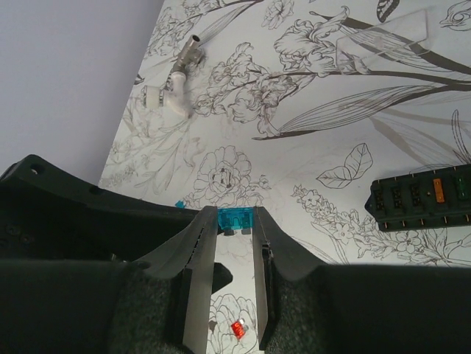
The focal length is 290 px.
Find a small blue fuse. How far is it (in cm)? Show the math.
Pixel: (232, 219)
Endpoints: (235, 208), (235, 229)
Span in the image = 229 - 208 = 21 px
Real span ~ 1.1 cm
Depth = focal length * real span / span in the image = 290 * 1.1 / 21 = 15.2 cm
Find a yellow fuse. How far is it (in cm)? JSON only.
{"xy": [437, 182], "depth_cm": 23.8}
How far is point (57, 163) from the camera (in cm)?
62.5
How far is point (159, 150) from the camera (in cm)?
55.0
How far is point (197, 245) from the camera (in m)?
0.09
